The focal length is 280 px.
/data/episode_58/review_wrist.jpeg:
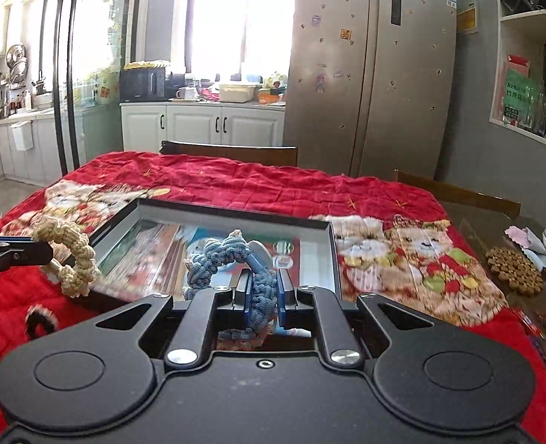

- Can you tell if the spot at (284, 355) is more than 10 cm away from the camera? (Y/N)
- N.
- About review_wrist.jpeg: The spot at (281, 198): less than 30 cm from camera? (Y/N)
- N.
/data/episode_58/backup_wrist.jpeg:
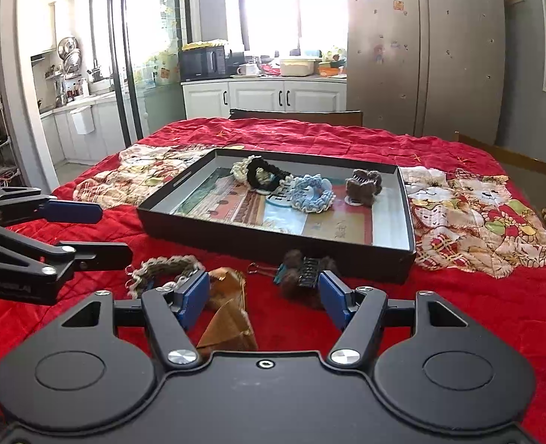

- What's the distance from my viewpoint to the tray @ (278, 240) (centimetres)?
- 26.8 cm.
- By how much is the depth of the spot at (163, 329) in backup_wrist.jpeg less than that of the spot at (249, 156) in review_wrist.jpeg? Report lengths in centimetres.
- 79.4 cm.
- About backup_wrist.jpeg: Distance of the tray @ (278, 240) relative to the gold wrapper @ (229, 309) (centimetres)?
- 10.0 cm.
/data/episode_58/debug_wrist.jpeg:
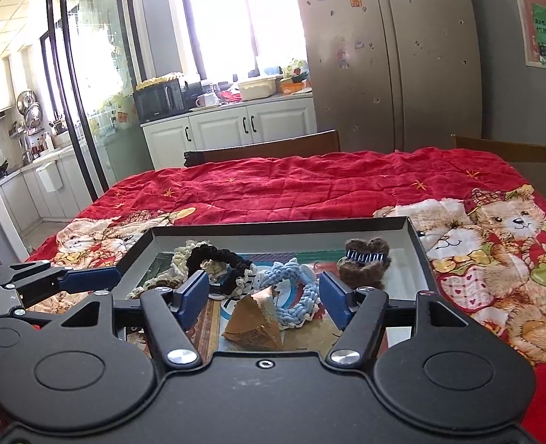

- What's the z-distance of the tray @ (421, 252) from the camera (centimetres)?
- 22.4 cm.
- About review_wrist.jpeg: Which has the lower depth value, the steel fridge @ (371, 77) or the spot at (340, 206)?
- The spot at (340, 206).
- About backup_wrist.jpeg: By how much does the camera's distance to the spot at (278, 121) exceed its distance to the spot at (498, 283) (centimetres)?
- 49.6 cm.
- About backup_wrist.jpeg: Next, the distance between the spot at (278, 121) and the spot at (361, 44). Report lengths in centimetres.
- 89.3 cm.
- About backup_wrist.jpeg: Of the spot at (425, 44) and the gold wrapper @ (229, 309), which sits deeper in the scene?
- The spot at (425, 44).
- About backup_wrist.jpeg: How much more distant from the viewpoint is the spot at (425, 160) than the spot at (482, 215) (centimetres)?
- 17.2 cm.
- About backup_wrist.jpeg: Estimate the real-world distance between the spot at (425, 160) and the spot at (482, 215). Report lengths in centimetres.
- 20.9 cm.
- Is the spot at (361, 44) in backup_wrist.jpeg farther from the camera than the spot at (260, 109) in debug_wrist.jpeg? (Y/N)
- N.
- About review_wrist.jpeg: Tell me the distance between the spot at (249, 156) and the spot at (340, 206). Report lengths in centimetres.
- 42.3 cm.
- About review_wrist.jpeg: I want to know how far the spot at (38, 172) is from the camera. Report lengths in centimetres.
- 205.3 cm.
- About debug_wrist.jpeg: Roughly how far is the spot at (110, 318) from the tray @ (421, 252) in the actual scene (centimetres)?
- 24.0 cm.
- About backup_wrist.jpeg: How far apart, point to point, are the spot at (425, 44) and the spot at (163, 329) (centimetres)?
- 156.2 cm.
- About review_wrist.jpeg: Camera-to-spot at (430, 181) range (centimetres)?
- 73.2 cm.
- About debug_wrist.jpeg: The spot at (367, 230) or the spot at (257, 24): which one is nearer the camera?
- The spot at (367, 230).
